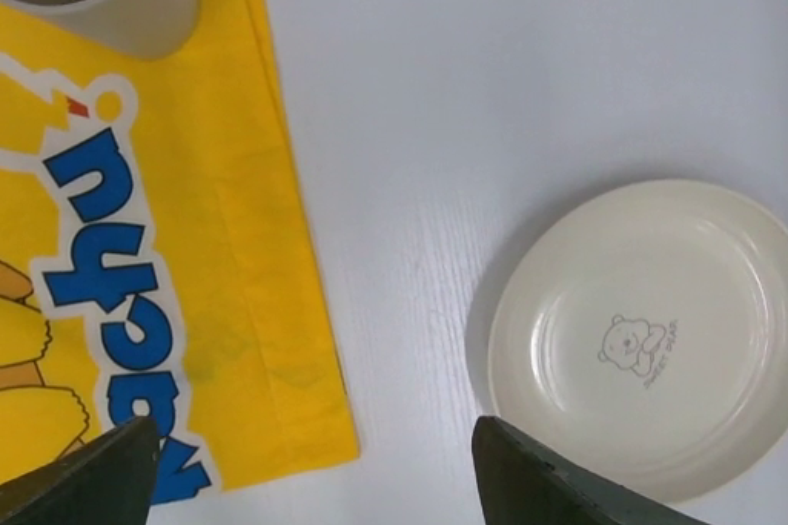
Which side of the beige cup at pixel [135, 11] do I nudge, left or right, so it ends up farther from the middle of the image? right
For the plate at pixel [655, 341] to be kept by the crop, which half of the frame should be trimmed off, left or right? left
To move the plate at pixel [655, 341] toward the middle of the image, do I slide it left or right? left
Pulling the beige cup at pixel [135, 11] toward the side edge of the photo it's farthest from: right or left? right
